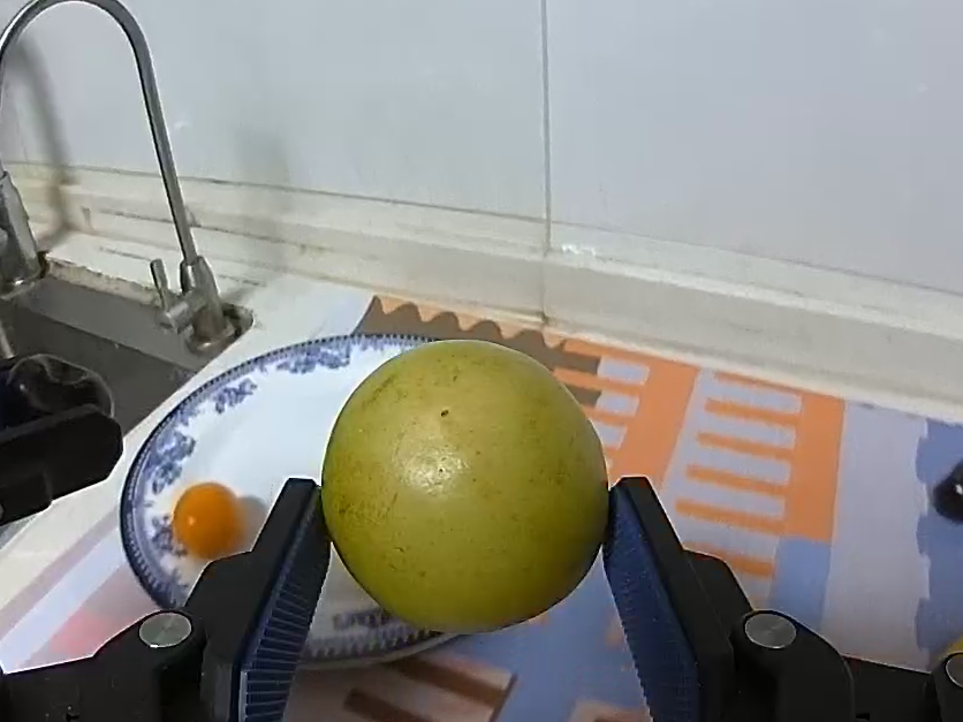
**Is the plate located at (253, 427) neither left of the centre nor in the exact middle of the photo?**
No.

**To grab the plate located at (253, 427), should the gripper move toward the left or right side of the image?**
Left.

